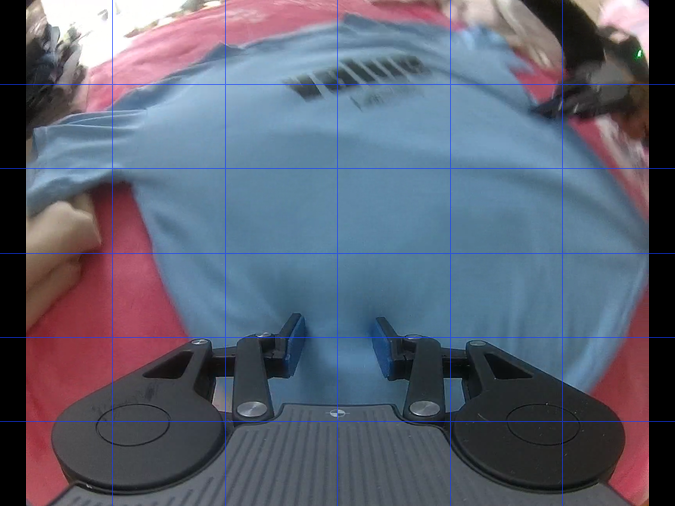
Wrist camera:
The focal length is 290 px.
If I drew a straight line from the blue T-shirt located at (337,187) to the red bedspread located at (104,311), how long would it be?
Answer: 194 mm
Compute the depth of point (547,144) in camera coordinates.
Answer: 252 mm
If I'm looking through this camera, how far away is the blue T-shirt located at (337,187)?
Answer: 202 mm
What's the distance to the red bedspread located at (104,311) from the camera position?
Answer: 151 mm
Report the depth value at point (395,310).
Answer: 163 mm
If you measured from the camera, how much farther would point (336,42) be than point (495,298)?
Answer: 171 mm
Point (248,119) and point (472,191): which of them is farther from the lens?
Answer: point (248,119)
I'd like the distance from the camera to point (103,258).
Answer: 168 mm
